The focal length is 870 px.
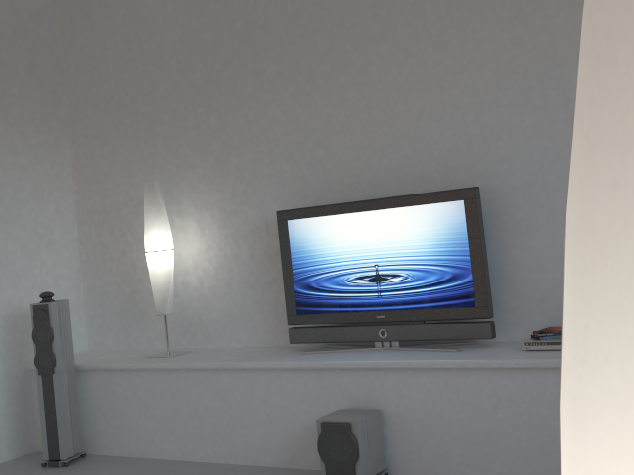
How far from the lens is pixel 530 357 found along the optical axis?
4550 millimetres

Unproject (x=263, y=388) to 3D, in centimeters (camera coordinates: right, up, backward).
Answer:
(-33, -93, -536)

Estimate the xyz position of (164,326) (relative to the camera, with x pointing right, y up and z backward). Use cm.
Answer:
(-115, -67, -651)

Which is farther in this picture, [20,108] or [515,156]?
[20,108]

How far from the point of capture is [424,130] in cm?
539

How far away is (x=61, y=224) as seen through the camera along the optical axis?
6.77m

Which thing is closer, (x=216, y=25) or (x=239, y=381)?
(x=239, y=381)

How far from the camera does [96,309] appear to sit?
22.5 ft

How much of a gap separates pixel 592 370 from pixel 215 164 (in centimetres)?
593

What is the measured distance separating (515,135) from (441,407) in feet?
5.32

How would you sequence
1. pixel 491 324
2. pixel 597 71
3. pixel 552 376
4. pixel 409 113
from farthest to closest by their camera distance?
pixel 409 113, pixel 491 324, pixel 552 376, pixel 597 71

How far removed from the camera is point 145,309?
260 inches

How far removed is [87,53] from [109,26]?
0.30m

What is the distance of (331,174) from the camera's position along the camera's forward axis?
18.8 feet

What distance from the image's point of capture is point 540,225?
5.07 meters

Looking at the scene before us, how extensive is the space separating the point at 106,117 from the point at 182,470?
2.82 meters

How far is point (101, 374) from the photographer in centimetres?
605

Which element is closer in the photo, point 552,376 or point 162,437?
point 552,376

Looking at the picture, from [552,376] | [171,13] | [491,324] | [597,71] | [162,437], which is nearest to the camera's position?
[597,71]

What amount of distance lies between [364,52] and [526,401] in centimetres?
239

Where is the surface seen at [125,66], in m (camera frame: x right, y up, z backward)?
(-1.47, 1.32, -6.58)

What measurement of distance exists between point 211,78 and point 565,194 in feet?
8.60

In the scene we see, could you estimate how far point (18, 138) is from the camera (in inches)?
254
